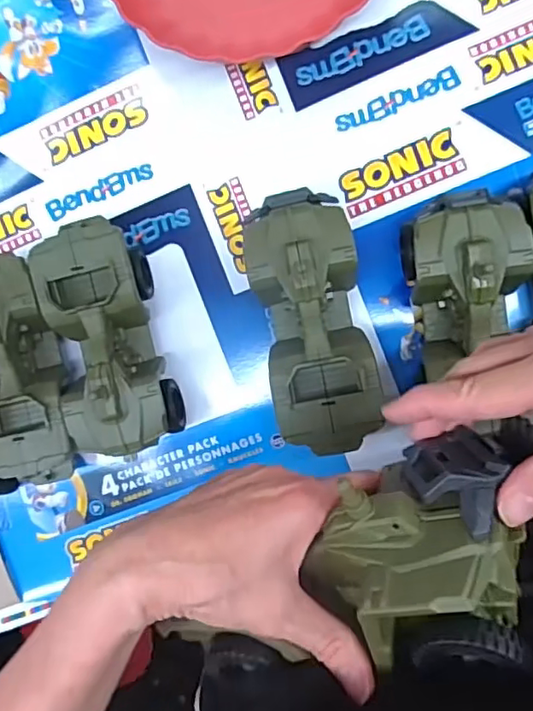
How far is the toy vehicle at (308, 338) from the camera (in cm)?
45.4
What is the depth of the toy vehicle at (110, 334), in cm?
47.5
